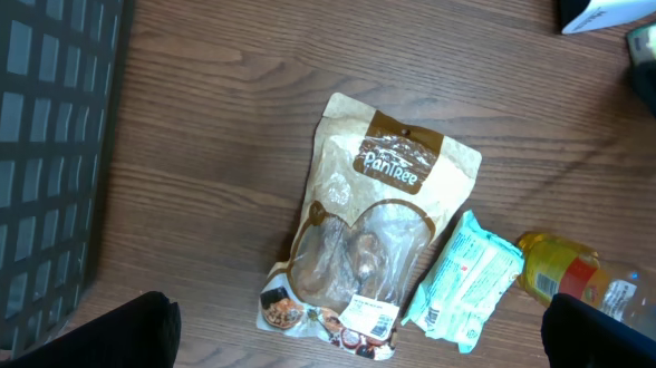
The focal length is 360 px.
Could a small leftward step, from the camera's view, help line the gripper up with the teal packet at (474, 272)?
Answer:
no
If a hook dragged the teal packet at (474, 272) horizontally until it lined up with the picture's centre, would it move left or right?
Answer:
left
